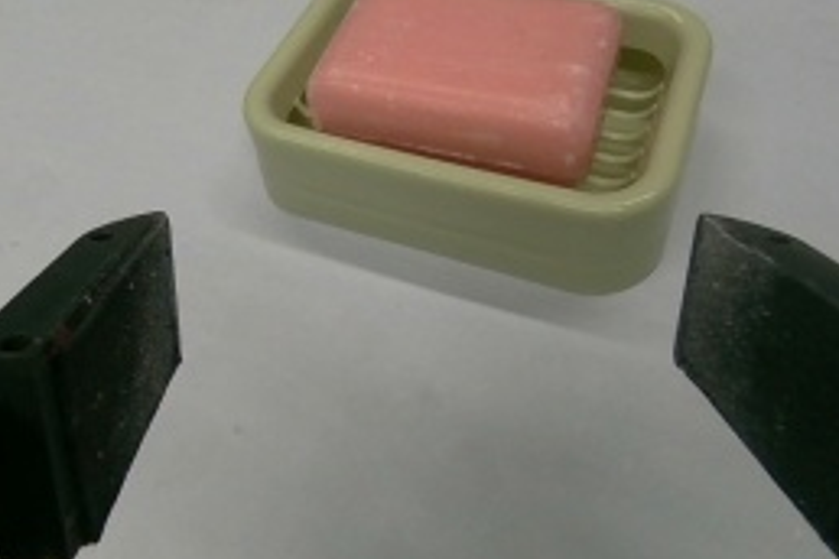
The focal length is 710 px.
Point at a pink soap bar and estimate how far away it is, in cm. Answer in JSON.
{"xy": [460, 76], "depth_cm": 18.0}
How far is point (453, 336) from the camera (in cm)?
18.7
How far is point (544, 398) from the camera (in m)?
0.174
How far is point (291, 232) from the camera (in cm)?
21.5
